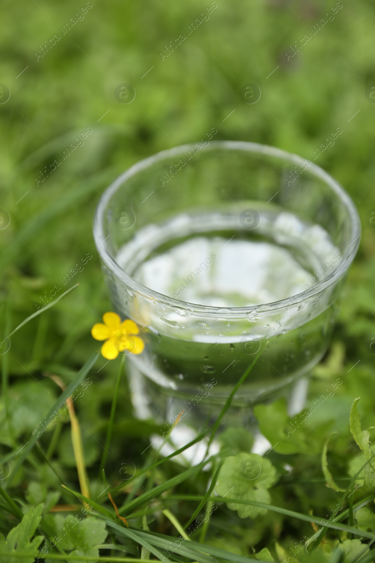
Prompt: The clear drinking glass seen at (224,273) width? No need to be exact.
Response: 8 centimeters

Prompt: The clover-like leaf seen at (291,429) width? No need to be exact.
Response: It's about 2 centimeters across.

